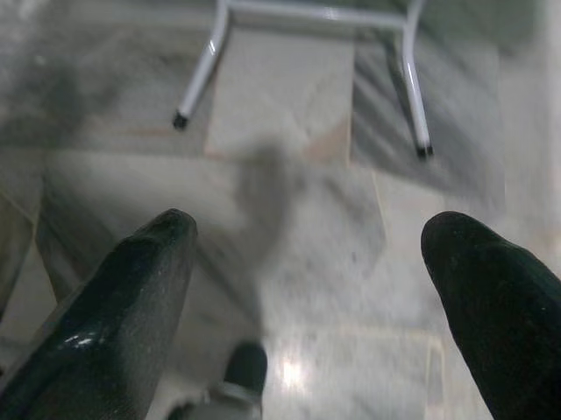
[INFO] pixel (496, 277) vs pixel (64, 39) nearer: Pixel (496, 277).
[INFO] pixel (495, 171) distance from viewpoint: 72.2 centimetres.
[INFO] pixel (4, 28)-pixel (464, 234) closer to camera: Pixel (464, 234).
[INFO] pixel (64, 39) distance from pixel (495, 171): 102.0 centimetres.
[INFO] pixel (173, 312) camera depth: 8.1 centimetres.
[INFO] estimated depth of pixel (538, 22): 84.4 centimetres.
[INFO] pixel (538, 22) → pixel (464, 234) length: 105.0 centimetres.
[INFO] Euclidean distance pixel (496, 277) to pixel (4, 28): 113.5 centimetres.
